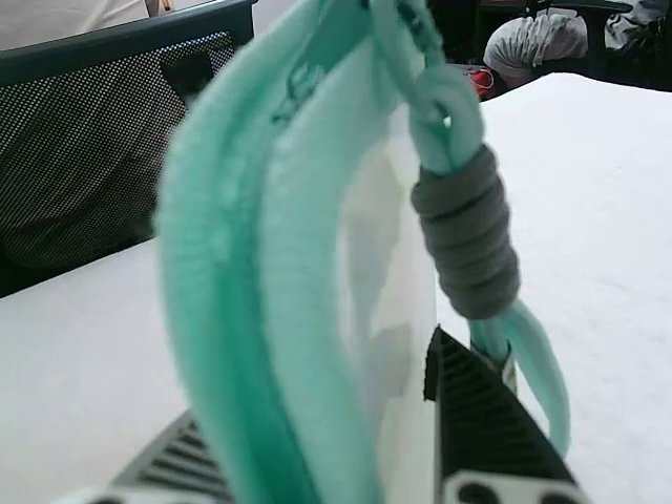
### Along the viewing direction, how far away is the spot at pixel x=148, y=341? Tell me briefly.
Approximately 13.5 in.

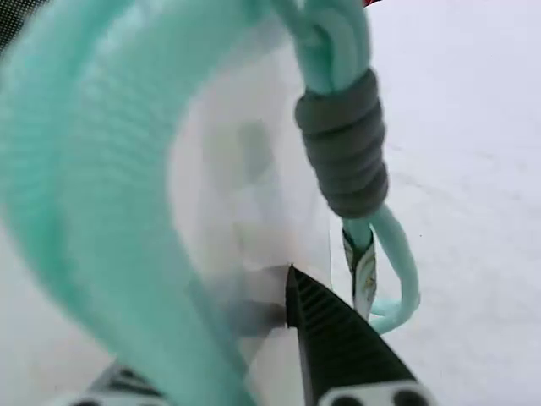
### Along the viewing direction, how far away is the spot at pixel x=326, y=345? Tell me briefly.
Approximately 4.2 in.

